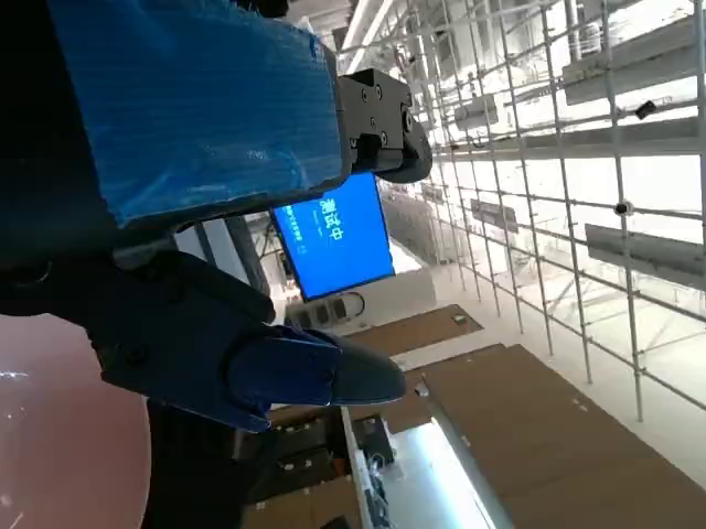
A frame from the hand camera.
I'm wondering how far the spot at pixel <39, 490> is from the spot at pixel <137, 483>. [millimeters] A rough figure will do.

51

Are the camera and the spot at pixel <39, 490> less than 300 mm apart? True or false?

true

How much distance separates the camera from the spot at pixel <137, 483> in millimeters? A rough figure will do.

255

